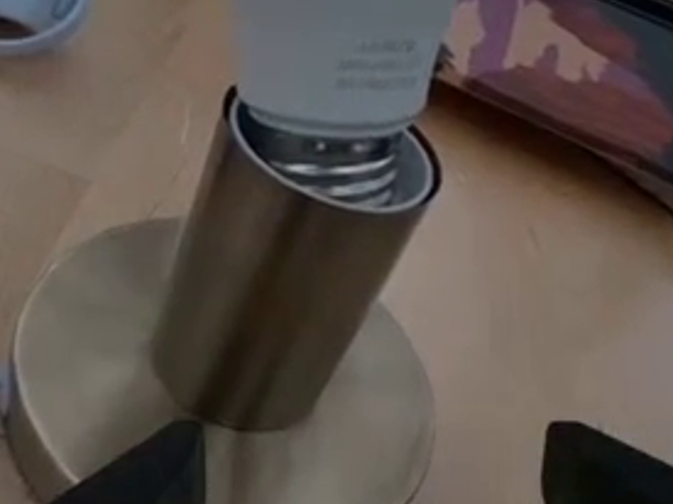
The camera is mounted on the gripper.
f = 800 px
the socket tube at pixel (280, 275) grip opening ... 4 centimetres
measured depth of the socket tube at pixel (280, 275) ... 14 centimetres
